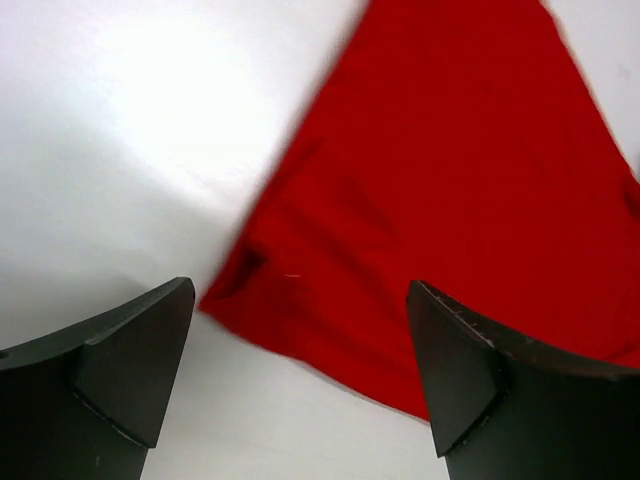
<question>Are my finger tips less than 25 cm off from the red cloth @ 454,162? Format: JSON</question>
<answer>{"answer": true}</answer>
